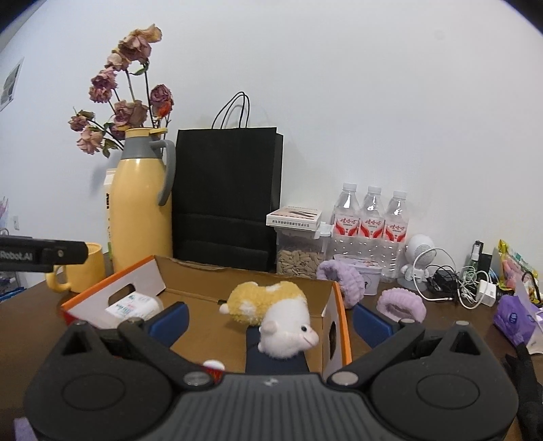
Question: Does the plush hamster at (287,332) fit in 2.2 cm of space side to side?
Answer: nope

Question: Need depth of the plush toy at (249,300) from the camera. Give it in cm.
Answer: Close to 31 cm.

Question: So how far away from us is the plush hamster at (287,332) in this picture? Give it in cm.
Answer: It's roughly 24 cm from the lens.

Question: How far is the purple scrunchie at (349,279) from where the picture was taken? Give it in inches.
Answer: Looks like 16 in.

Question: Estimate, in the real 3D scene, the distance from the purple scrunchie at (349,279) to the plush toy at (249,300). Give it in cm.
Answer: I get 19 cm.

